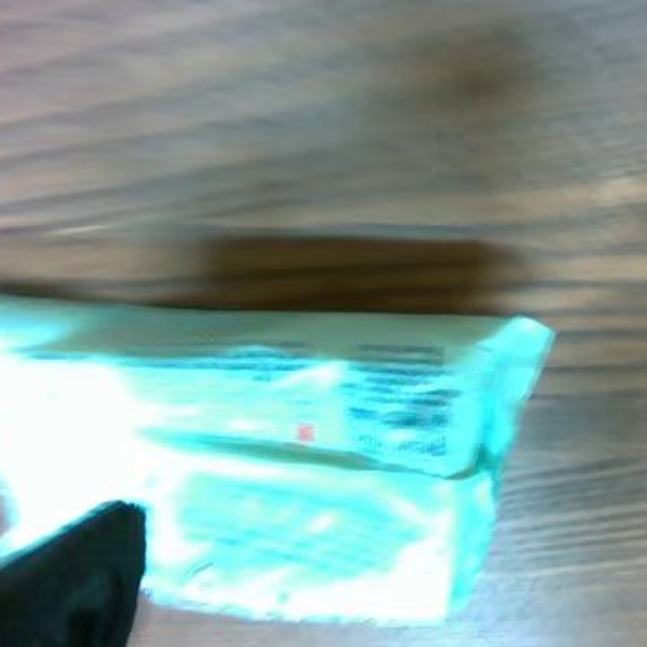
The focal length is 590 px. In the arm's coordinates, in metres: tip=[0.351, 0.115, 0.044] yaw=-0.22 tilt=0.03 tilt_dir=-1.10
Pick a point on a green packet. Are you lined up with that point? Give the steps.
Green packet: at (304, 431)
Going straight down, the gripper lands at: (408, 453)
Offset right in the image: about -0.020 m
Offset up in the image: about 0.003 m
Image right, in the arm's axes = (cos(yaw), sin(yaw)) = (cos(-0.22), sin(-0.22)) = (0.976, -0.218)
Image up, in the arm's axes = (-sin(yaw), cos(yaw)) = (0.218, 0.976)
Move = offset right * image right + offset up * image up = -0.020 * (0.976, -0.218) + 0.003 * (0.218, 0.976) = (-0.019, 0.007) m
New position = tip + move = (0.351, 0.115) + (-0.019, 0.007) = (0.332, 0.122) m
Length of the move = sqrt((-0.019)^2 + 0.007^2) = 0.02025 m
Lined up (within 0.02 m)? 0.02025 >= 0.02, so no
